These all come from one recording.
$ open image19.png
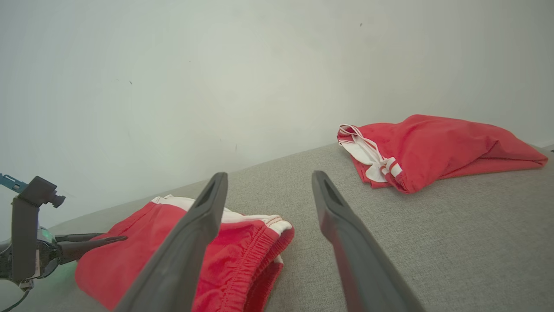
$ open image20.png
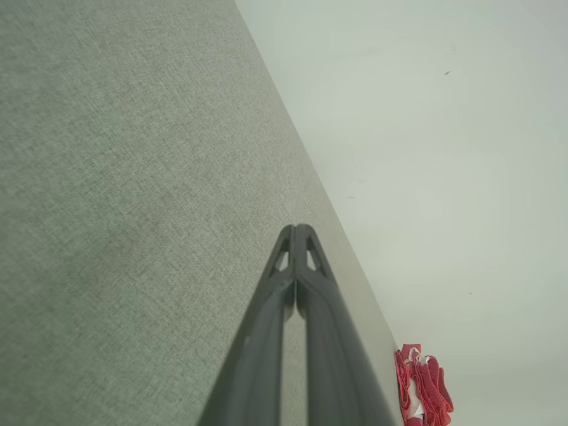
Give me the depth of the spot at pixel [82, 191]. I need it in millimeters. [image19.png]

668 mm

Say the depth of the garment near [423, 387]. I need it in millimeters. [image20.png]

538 mm

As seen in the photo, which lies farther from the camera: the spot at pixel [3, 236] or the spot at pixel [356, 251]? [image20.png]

The spot at pixel [356, 251]

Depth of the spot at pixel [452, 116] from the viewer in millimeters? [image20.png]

556 mm

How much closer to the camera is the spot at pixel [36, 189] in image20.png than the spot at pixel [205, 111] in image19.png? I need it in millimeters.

456 mm

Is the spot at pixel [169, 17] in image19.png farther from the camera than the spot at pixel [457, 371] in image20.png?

No

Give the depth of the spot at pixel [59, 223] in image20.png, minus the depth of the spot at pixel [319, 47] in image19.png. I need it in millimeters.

-391 mm

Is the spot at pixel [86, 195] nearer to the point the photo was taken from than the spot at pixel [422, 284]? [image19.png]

No

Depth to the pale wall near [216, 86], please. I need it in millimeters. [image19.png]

549 mm

